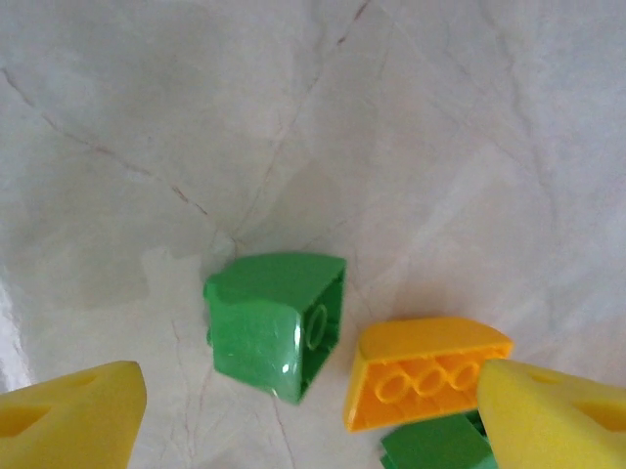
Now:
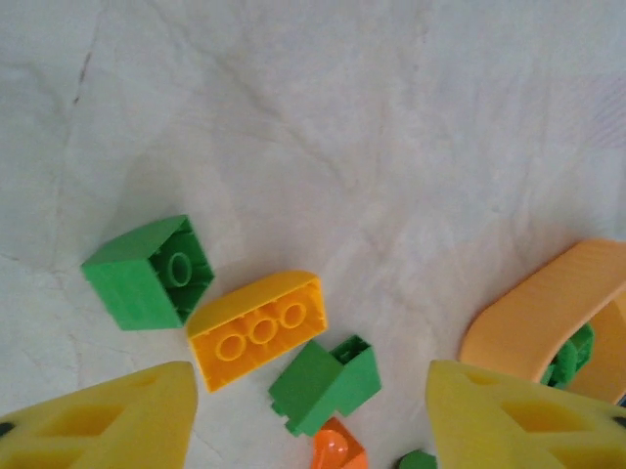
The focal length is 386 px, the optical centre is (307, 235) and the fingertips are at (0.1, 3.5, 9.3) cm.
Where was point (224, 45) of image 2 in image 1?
[515, 22]
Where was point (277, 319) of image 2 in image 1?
[448, 374]
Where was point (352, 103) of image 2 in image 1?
[605, 136]
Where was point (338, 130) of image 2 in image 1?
[578, 164]
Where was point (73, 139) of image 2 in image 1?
[318, 87]
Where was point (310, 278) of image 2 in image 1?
[501, 341]
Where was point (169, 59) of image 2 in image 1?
[453, 19]
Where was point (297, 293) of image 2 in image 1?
[482, 353]
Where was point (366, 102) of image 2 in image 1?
[619, 140]
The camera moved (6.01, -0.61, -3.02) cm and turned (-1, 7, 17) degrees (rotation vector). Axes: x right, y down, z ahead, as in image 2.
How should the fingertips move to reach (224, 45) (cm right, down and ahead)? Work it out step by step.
Same point in image 1: (515, 22)
Lens distortion: small
Corrected for the turn = (515, 22) rotated by (1, -7, -17) degrees = (392, -20)
Parallax in x = 392 - 224 = 168 px
Pixels from centre = 392 - 307 = 85 px
Depth = (focal length * move right - pixels from centre * move ahead) / parallax = (386 * 6.01 - 85 * (-3.02)) / 168 = (2319.86 - (-256.7)) / 168 = 2576.56 / 168 = 15.3 cm
Right of the camera = (x - centre x) * depth / focal length = (224 - 307) * 15.3 / 386 = -3.3 cm
Down from the camera = (y - centre y) * depth / focal length = (45 - 235) * 15.3 / 386 = -7.5 cm
From the fingertips = (right, down, depth) - fingertips = (-3.3, -7.5, 15.3) - (0.1, 3.5, 9.3) = (-3.4, -11.0, 6.0) cm
Between the fingers? no
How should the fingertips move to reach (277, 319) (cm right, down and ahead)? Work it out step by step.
Same point in image 1: (448, 374)
Lens distortion: small
Corrected for the turn = (448, 374) rotated by (1, -7, -17) degrees = (428, 323)
Parallax in x = 428 - 277 = 151 px
Pixels from centre = 428 - 307 = 121 px
Depth = (focal length * move right - pixels from centre * move ahead) / parallax = (386 * 6.01 - 121 * (-3.02)) / 151 = (2319.86 - (-365.42)) / 151 = 2685.28 / 151 = 17.8 cm
Right of the camera = (x - centre x) * depth / focal length = (277 - 307) * 17.8 / 386 = -1.4 cm
Down from the camera = (y - centre y) * depth / focal length = (319 - 235) * 17.8 / 386 = 3.9 cm
From the fingertips = (right, down, depth) - fingertips = (-1.4, 3.9, 17.8) - (0.1, 3.5, 9.3) = (-1.5, 0.4, 8.5) cm
Between the fingers? no
